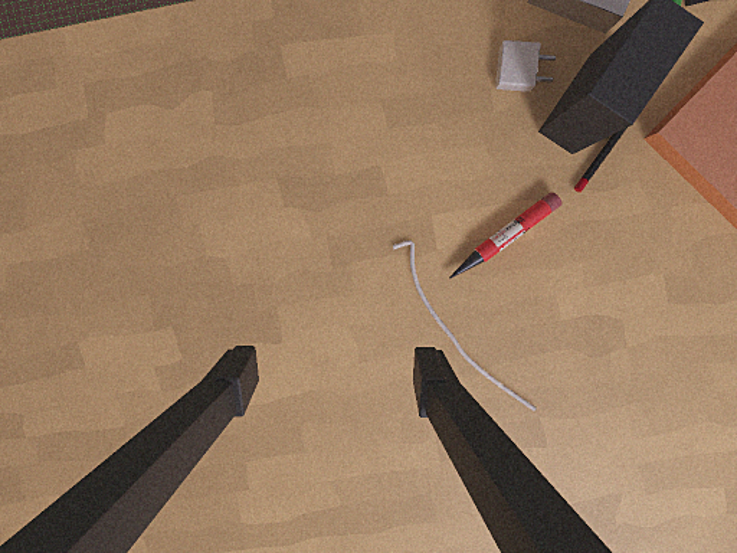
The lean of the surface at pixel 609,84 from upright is 90°.
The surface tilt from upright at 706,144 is 90°.
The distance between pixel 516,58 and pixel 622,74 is 10.0 centimetres.
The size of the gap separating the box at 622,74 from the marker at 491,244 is 4.1 centimetres.
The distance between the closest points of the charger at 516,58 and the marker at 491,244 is 9.4 centimetres.
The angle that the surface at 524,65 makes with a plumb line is 90°.
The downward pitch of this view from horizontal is 86°.
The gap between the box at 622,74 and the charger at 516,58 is 1.6 centimetres.
